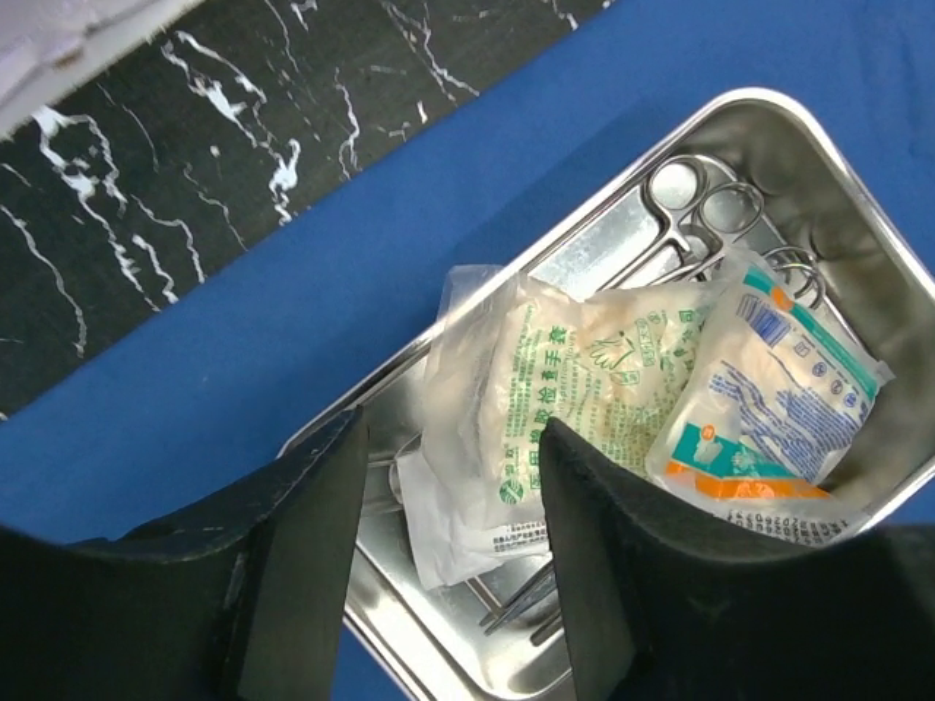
[request] Which way should the end effector shift to line up with the tray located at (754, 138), left or right?
[reply] To bring the tool in line with the tray, nudge it right.
[request] Compute the depth of the tray in camera coordinates. Use inches.
[reply] Measured from the camera, the tray is 9 inches away.
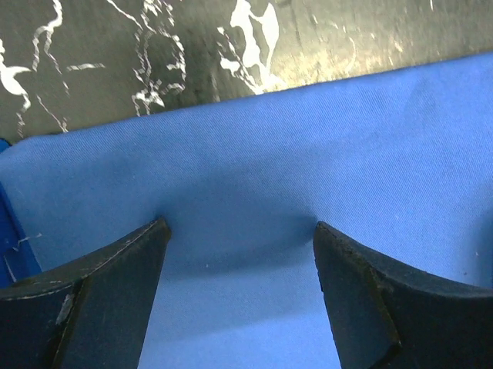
[request] Which way should the end effector shift to line up with the blue cloth located at (382, 157), left or right?
[reply] To bring the tool in line with the blue cloth located at (382, 157), nudge it right.
[request] Compute the depth of the blue cloth located at (382, 157) in camera coordinates. Use inches.
[reply] Measured from the camera, the blue cloth located at (382, 157) is 6 inches away.
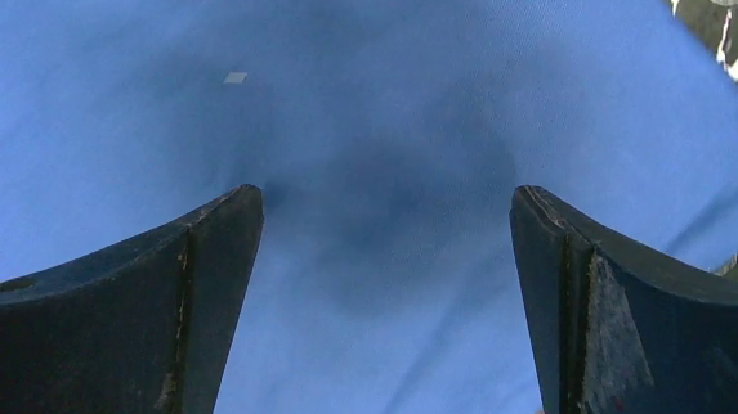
[request] Which way should the end effector shift to line up with the blue cloth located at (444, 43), left or right?
[reply] To bring the tool in line with the blue cloth, nudge it right.
[request] Compute the depth of the blue cloth in camera coordinates. Use inches.
[reply] Measured from the camera, the blue cloth is 6 inches away.
